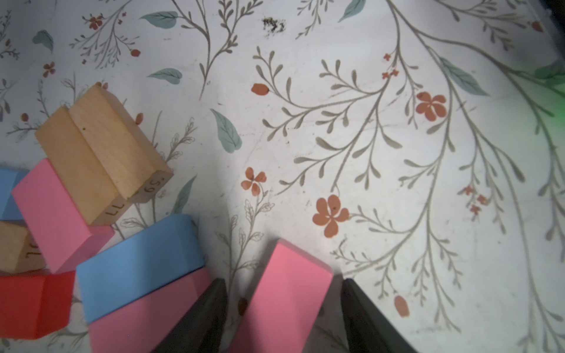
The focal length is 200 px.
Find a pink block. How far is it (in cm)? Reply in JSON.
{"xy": [283, 309], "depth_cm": 8.8}
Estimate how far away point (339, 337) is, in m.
0.096
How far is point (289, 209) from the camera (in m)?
0.110
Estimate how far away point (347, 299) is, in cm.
8.6
